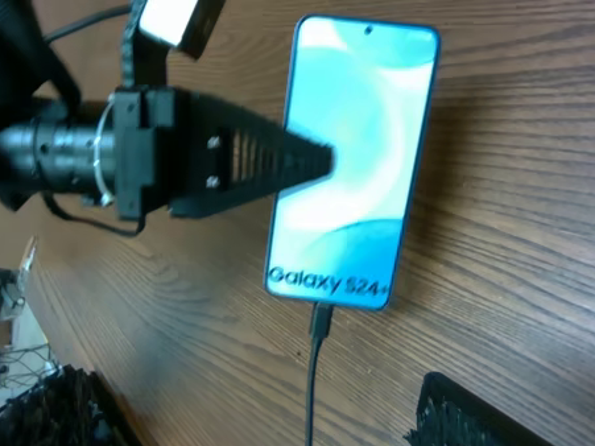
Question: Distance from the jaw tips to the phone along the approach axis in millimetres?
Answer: 167 mm.

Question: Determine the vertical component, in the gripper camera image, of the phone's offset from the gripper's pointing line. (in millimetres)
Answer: 62 mm up.

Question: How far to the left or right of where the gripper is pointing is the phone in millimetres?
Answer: 53 mm to the right.

